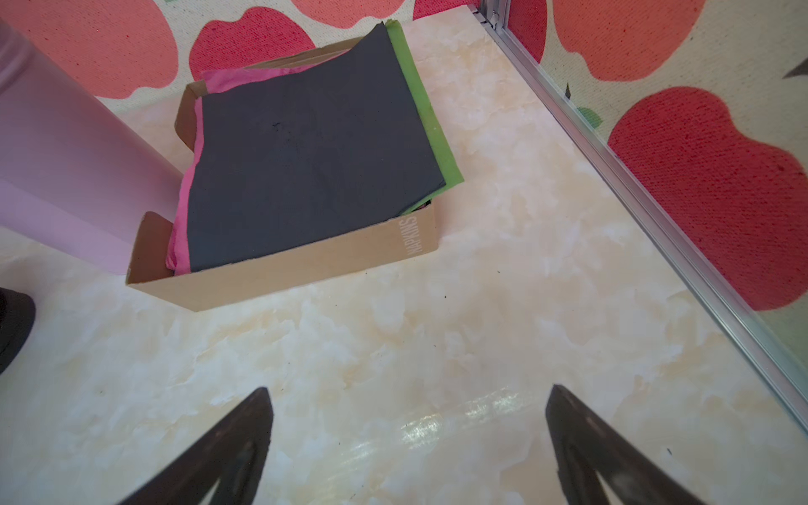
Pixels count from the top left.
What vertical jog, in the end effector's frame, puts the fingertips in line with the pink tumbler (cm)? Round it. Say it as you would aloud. Up four centimetres
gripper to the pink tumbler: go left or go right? Left
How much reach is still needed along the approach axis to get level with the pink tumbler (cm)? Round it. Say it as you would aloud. Thirteen centimetres
